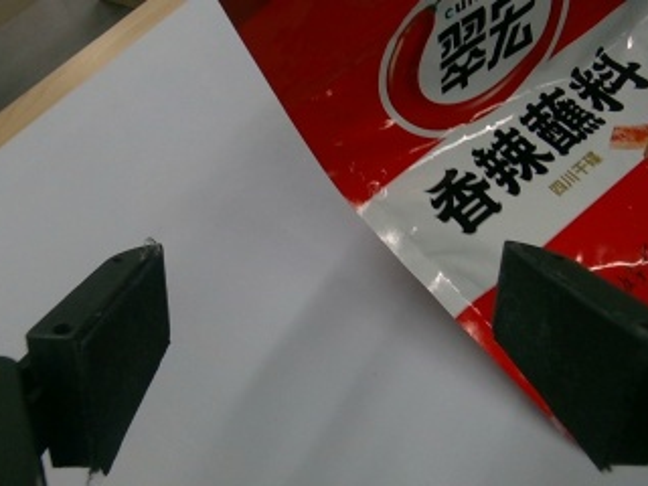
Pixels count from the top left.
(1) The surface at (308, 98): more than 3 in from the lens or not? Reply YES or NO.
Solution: YES
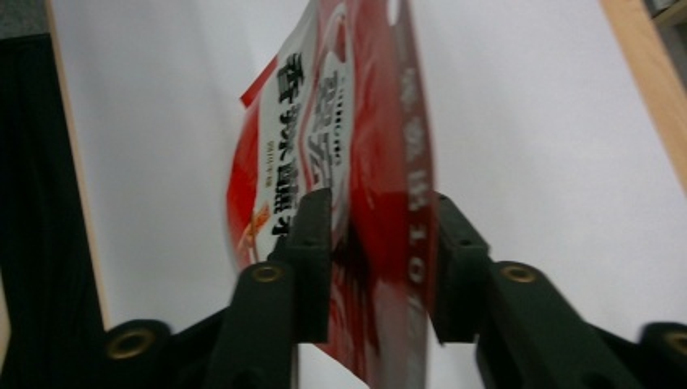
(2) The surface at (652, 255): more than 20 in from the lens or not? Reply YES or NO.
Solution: NO
